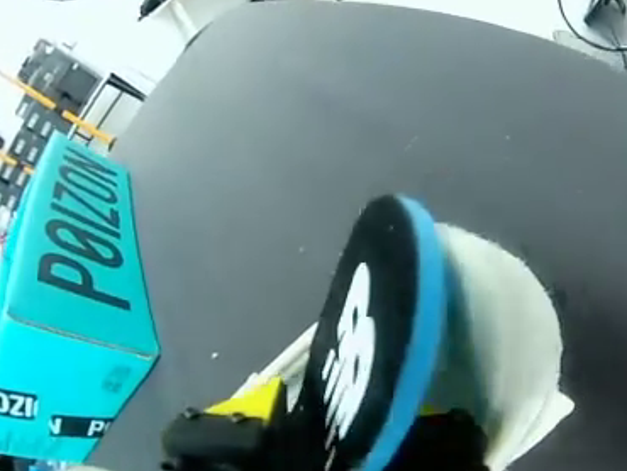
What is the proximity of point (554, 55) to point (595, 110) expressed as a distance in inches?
2.39

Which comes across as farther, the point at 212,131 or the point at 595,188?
the point at 212,131

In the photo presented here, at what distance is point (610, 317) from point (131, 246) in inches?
18.41

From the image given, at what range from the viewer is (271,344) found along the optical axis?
233 mm

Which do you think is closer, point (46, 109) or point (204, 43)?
point (204, 43)

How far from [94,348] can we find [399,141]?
0.30 m

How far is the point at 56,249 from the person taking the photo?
0.961ft

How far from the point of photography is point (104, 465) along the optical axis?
1.005ft

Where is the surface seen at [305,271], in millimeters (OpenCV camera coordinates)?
(-5, 25, 242)

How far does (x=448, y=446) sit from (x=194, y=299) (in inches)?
10.73

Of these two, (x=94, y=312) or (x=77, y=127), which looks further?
(x=77, y=127)

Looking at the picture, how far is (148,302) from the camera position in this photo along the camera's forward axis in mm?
353

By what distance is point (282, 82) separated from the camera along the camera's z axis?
37.0 centimetres

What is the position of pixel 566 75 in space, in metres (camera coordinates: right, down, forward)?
(0.170, -0.111, 0.179)

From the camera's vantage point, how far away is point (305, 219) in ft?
0.86

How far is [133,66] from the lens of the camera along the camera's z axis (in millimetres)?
2402

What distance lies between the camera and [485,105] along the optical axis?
0.21m

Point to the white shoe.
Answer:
[505,314]
